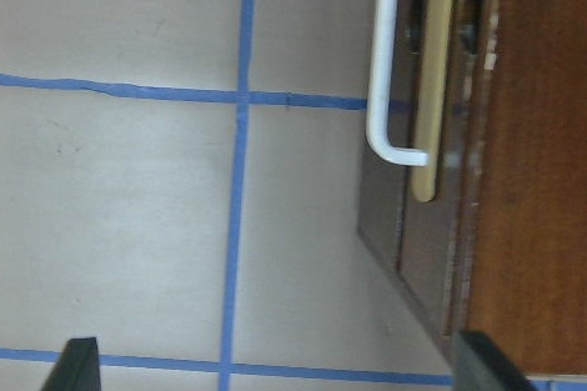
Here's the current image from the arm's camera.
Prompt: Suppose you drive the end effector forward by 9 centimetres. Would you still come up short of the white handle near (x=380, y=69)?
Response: yes

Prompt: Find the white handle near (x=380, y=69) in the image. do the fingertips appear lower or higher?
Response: lower

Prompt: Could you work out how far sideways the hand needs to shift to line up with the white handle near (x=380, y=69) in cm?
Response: 6.8 centimetres right

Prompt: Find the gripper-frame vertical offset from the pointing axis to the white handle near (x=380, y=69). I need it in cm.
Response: 7.8 centimetres up

